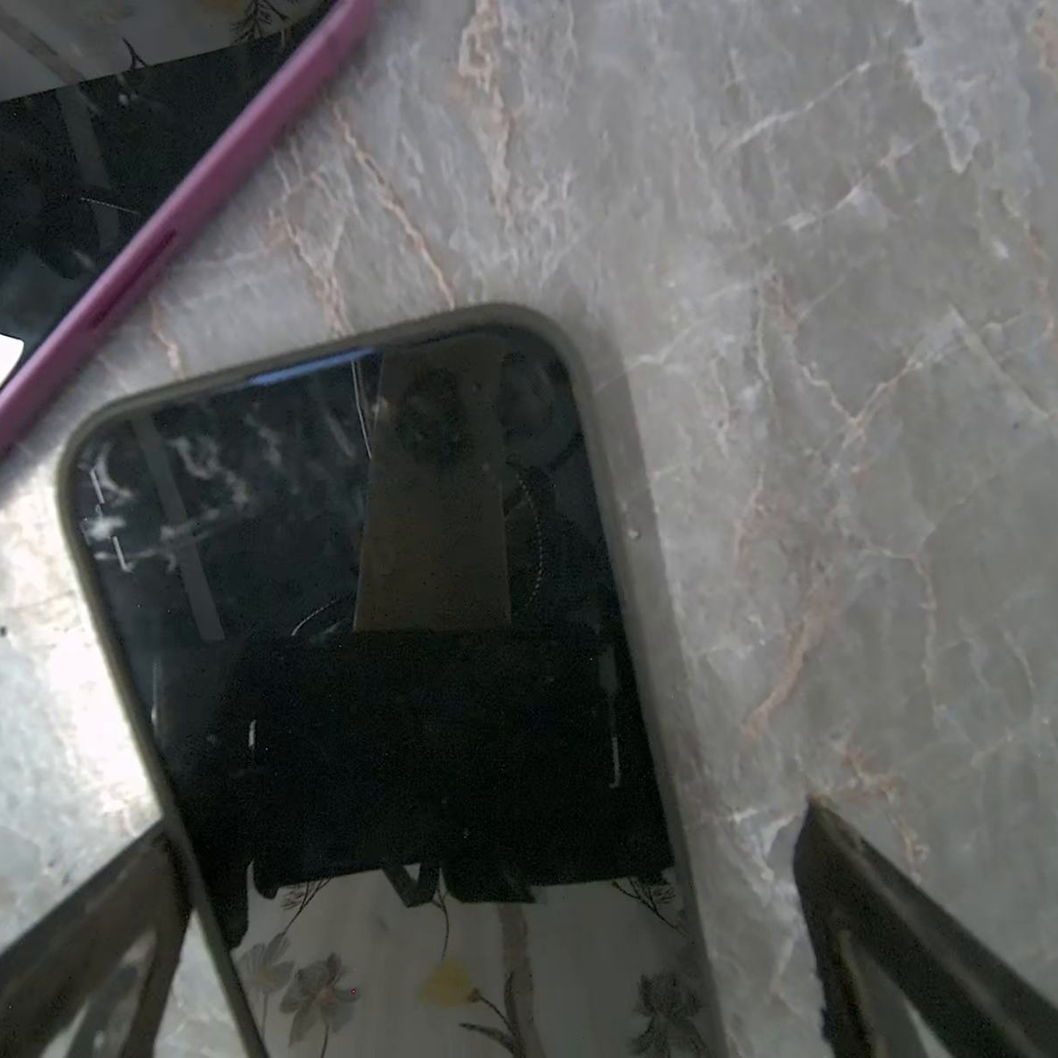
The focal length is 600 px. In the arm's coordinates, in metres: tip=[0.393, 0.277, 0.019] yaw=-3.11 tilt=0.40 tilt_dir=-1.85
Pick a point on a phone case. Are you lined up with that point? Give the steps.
Phone case: at (214, 178)
Spot straight below the gripper: (483, 842)
Offset right in the picture ≈ -0.036 m
Offset up in the picture ≈ 0.093 m
Picture right, in the arm's axes = (cos(yaw), sin(yaw)) = (cos(-3.11), sin(-3.11)) = (-1.000, -0.032)
Picture up, in the arm's axes = (-sin(yaw), cos(yaw)) = (0.032, -1.000)
Move = offset right × picture right + offset up × picture up = -0.036 × (-1.000, -0.032) + 0.093 × (0.032, -1.000) = (0.039, -0.092) m
Goal = tip + move = (0.393, 0.277) + (0.039, -0.092) = (0.432, 0.185) m
Distance to move = √(0.039² + (-0.092)²) = 0.100 m
Lined up (within 0.02 m)? 0.100 ≥ 0.02, so no
